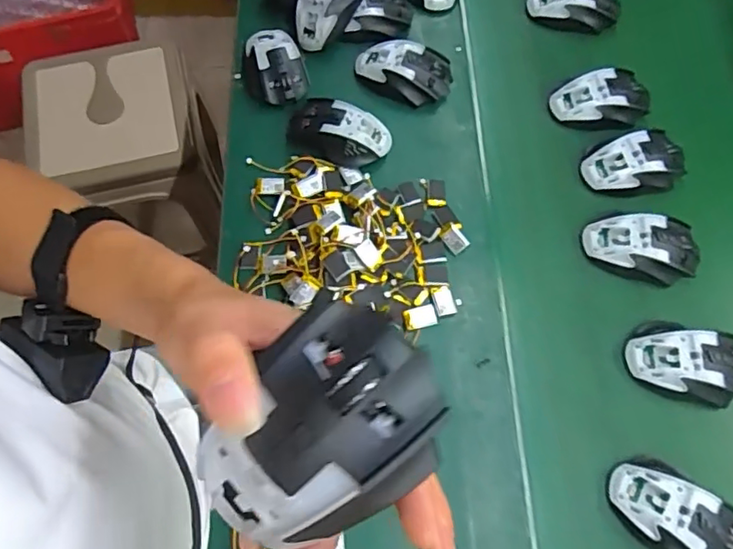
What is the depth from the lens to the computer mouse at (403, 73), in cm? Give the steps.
Edges: (358, 55), (450, 91)
True span parallel to the image plane ~ 12.2 cm
Apparent span = sqrt((450 - 358)**2 + (91 - 55)**2) = 99 px
Focal length ~ 580 px
Distance = focal length * true span / apparent span = 580 * 12.2 / 99 = 71.5 cm
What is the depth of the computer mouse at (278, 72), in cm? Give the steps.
Edges: (274, 29), (274, 107)
True span parallel to the image plane ~ 9.7 cm
Apparent span = 107 - 29 = 78 px
Distance = focal length * true span / apparent span = 580 * 9.7 / 78 = 72.1 cm
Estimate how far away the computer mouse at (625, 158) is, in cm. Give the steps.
Edges: (578, 168), (684, 158)
True span parallel to the image plane ~ 12.2 cm
Apparent span = sqrt((684 - 578)**2 + (168 - 158)**2) = 106 px
Distance = focal length * true span / apparent span = 580 * 12.2 / 106 = 66.8 cm
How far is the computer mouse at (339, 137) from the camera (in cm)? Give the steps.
Edges: (290, 116), (390, 150)
True span parallel to the image plane ~ 12.4 cm
Apparent span = sqrt((390 - 290)**2 + (150 - 116)**2) = 106 px
Distance = focal length * true span / apparent span = 580 * 12.4 / 106 = 67.8 cm
